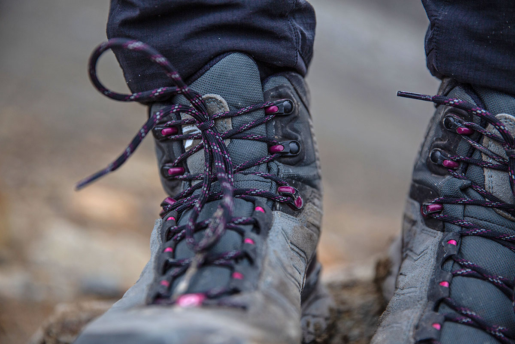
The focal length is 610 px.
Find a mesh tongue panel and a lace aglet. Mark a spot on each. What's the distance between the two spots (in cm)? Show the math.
Mesh tongue panel: pixel (236, 96), depth ~ 39.1 cm
Lace aglet: pixel (414, 96), depth ~ 39.6 cm
Gap across the image ~ 11.6 cm
Depth gap = 39.6 - 39.1 = 0.5 cm
Straight-line distance = sqrt(gap across the image**2 + depth gap**2) = sqrt(11.6**2 + 0.5**2) = 11.6 cm
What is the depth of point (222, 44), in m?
0.388
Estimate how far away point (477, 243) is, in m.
0.371
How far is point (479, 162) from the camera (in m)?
0.383
